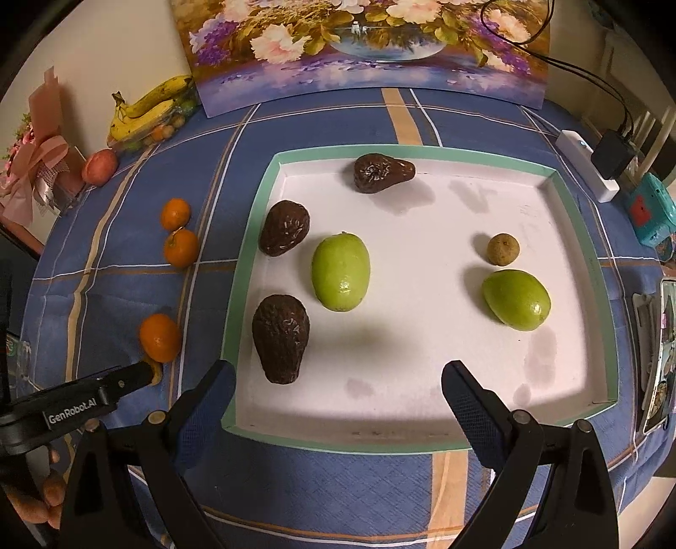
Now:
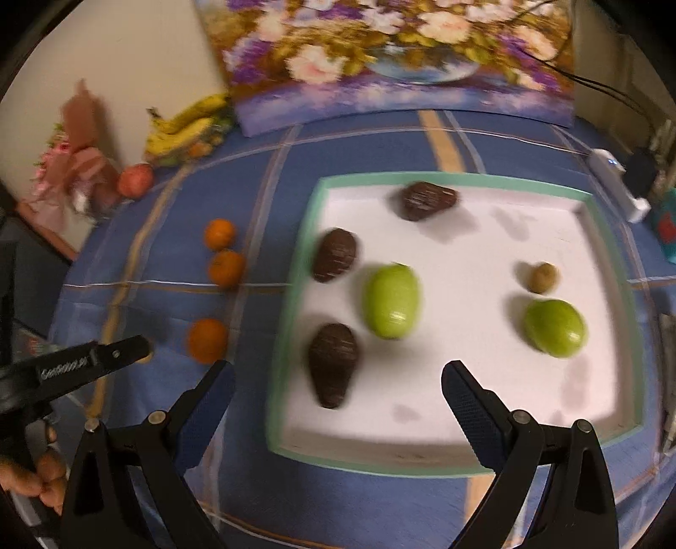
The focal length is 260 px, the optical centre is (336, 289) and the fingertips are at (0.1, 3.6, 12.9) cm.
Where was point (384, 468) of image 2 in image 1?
[343, 446]
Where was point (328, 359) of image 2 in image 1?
[277, 332]
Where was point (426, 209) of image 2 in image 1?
[380, 181]
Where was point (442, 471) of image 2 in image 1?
[403, 449]
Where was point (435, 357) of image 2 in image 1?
[389, 329]
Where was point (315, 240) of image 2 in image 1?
[265, 214]
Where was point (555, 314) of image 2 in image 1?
[517, 286]
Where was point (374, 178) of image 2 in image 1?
[328, 151]
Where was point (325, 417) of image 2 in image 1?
[278, 393]
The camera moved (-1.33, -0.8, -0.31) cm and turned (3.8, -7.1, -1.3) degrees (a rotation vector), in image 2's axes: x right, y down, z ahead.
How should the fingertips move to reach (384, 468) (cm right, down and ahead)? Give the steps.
Same point in image 1: (343, 446)
Lens distortion: too large to triangulate
Estimated depth ≈ 12.4 cm
Right of the camera ≈ 2.8 cm
Down from the camera ≈ 10.5 cm
Offset = (right, down, depth) - fingertips = (2.8, 10.5, 12.4) - (0.1, 3.6, 12.9) = (2.7, 6.9, -0.5) cm
Between the fingers? no
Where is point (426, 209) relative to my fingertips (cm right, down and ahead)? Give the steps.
Same point in image 1: (380, 181)
Lens distortion: too large to triangulate
Estimated depth ≈ 20.2 cm
Right of the camera ≈ 7.6 cm
Down from the camera ≈ -6.8 cm
Offset = (right, down, depth) - fingertips = (7.6, -6.8, 20.2) - (0.1, 3.6, 12.9) = (7.5, -10.4, 7.3) cm
Between the fingers? no
